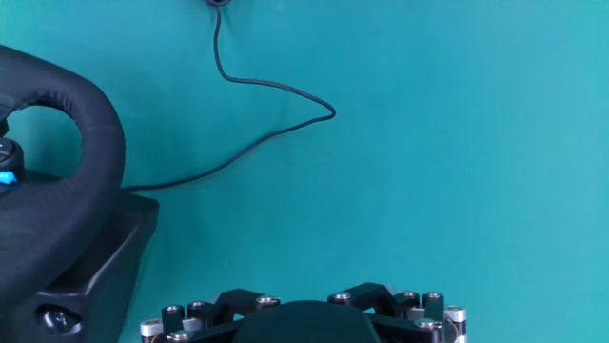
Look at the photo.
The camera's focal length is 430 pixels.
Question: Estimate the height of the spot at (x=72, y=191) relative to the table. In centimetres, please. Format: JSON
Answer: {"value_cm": 16.4}

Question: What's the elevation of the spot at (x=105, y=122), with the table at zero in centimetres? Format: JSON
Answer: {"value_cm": 11.9}

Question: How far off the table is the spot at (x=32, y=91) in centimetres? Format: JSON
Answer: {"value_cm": 9.5}

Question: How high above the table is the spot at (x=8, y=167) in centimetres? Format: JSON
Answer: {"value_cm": 13.7}

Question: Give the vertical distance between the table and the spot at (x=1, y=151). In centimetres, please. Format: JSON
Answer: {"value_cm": 13.0}

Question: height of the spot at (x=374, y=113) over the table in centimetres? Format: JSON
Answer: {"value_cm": 0.0}

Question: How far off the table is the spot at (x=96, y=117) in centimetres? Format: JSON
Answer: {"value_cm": 11.7}

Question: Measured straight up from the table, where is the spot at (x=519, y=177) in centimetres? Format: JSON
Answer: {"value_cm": 0.0}

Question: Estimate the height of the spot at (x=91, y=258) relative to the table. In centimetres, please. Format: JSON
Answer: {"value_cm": 10.2}

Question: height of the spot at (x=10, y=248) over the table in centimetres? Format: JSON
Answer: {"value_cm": 19.5}

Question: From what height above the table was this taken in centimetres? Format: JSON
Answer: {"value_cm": 44.1}

